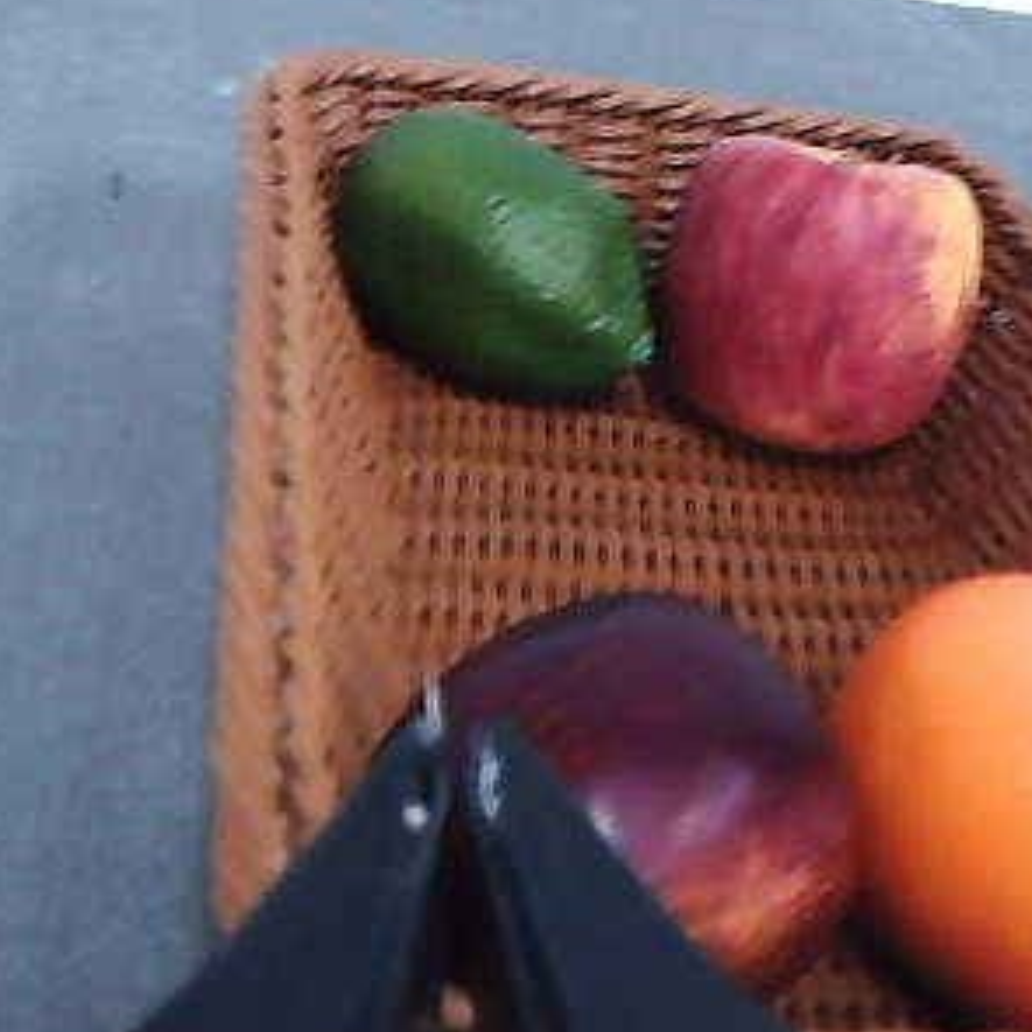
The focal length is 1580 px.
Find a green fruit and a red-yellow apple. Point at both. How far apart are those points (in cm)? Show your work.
Green fruit: at (491, 250), depth ≈ 34.9 cm
Red-yellow apple: at (820, 292), depth ≈ 33.9 cm
Difference in the image plane ≈ 7.1 cm
Depth difference = 34.9 - 33.9 = 1.0 cm
Total distance = √(difference in the image plane² + depth difference²) = √(7.1² + 1.0²) = 7.2 cm
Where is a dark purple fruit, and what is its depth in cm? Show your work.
Pixel: (680, 778)
Opposite edges: (521, 624), (851, 895)
Size in the image = √((851 - 521)² + (895 - 624)²) = 427 px
Real size ≈ 5.7 cm
Distance from the camera = focal length × real size / size in the image = 1580 × 5.7 / 427 = 21.1 cm
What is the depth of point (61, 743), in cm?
27.9
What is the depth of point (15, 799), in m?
0.268
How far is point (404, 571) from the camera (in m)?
0.316
